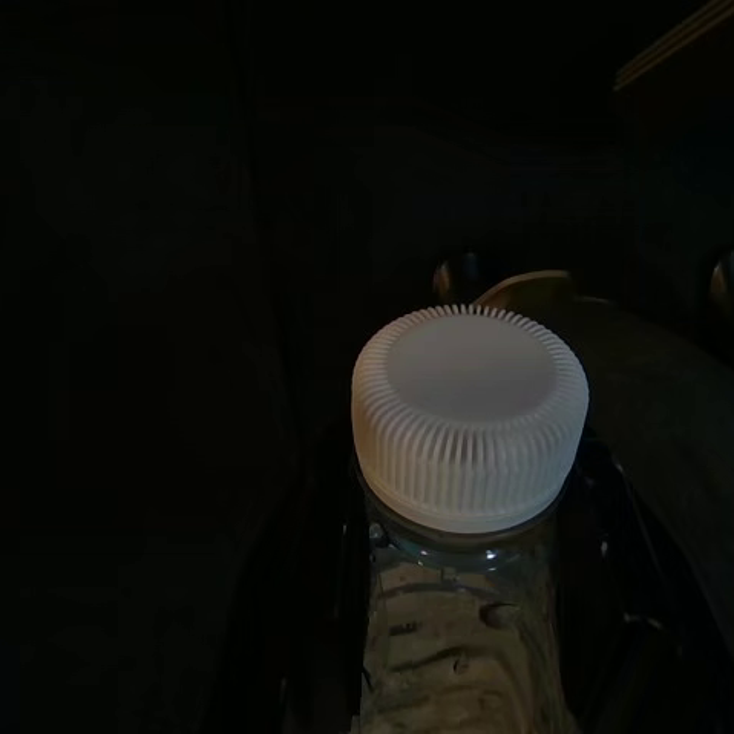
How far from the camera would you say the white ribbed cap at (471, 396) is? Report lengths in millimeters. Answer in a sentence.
The estimated depth of the white ribbed cap at (471, 396) from the camera is 73mm.

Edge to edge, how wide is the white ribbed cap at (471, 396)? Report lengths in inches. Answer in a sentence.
For the white ribbed cap at (471, 396), the width is 1.1in.

